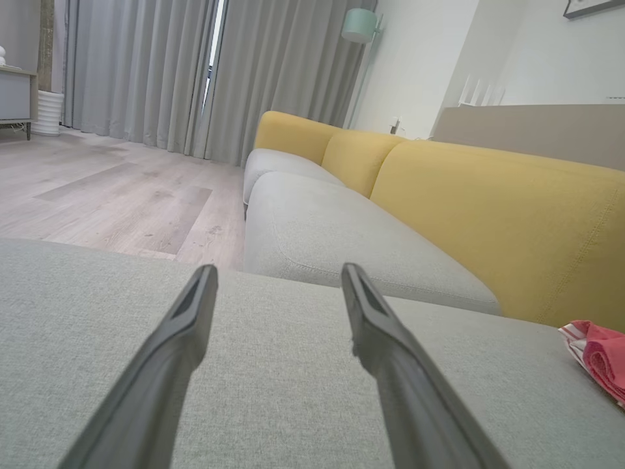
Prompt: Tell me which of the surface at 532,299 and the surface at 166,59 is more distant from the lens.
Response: the surface at 166,59

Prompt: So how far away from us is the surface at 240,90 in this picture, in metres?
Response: 3.40 m

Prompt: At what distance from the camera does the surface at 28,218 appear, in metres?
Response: 1.12 m

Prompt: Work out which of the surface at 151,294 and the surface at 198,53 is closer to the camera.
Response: the surface at 151,294

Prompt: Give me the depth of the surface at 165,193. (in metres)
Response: 1.92 m

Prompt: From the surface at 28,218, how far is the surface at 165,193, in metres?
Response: 0.85 m

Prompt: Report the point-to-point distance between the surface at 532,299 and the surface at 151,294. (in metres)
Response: 0.81 m

